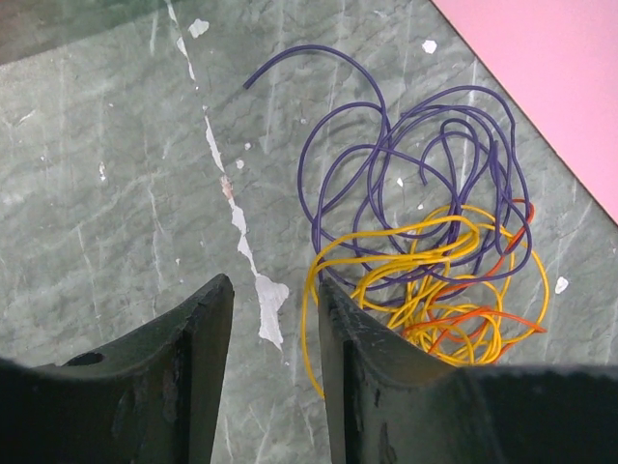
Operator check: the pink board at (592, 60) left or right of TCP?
right
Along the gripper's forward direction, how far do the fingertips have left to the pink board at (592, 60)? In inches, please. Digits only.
5.6
